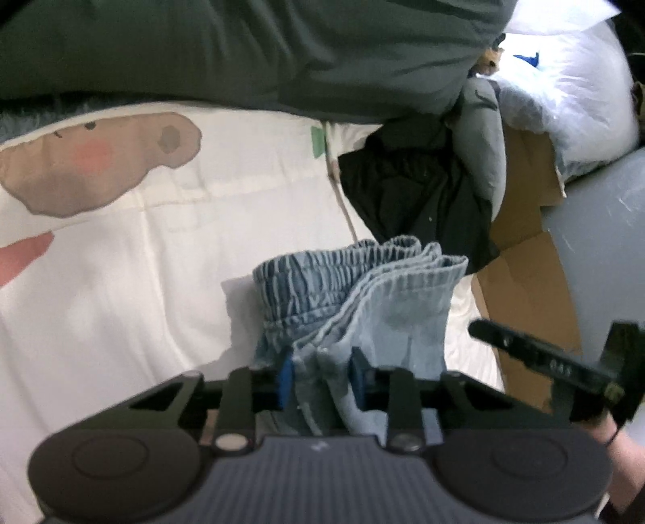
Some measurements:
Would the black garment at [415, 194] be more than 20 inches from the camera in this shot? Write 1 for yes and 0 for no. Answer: 0
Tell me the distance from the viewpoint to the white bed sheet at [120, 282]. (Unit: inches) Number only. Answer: 6.5
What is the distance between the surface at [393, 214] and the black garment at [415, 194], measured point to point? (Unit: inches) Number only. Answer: 2.0
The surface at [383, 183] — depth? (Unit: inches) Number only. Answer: 14.0
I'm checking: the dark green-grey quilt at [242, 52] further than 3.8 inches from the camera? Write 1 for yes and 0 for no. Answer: 1
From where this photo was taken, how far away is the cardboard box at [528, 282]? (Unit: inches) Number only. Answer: 19.7
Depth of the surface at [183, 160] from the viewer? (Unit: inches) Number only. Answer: 8.8
